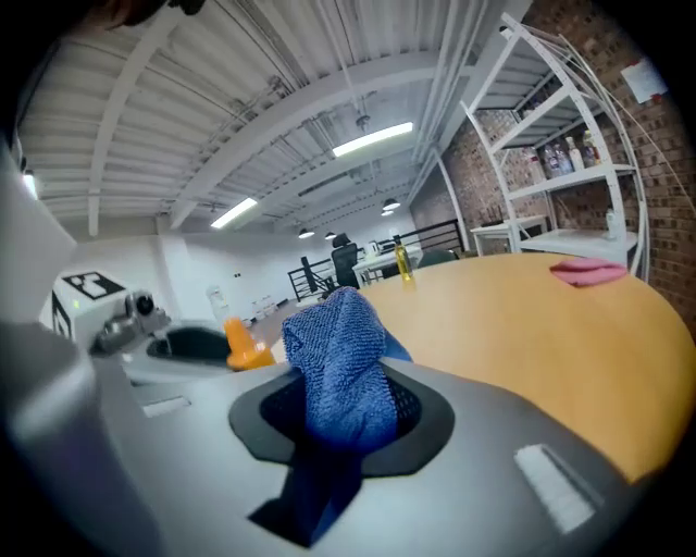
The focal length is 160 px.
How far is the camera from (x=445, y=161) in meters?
2.681

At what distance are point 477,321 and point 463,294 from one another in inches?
5.75

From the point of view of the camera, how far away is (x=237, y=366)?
8.7 cm

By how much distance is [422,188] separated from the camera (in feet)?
14.972

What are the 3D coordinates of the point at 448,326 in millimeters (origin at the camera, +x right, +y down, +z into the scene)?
(207, 105, 298)

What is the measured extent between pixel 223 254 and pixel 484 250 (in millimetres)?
5806

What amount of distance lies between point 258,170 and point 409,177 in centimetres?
393.3

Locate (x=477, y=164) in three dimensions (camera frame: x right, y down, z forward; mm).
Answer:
(1985, -1684, 1823)

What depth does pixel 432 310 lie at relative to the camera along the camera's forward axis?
1.272 feet

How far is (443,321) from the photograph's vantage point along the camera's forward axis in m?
0.324

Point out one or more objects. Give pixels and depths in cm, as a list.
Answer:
- cloth (344, 369): 7.3 cm

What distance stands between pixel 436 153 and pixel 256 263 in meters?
5.414

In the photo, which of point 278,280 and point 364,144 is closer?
point 364,144

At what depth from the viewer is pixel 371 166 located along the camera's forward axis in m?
3.288

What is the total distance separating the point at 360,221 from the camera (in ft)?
16.264

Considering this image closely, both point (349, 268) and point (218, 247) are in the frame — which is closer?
point (349, 268)

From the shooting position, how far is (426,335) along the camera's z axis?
0.997 ft

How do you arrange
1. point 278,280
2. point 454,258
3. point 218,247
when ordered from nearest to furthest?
point 454,258 → point 218,247 → point 278,280
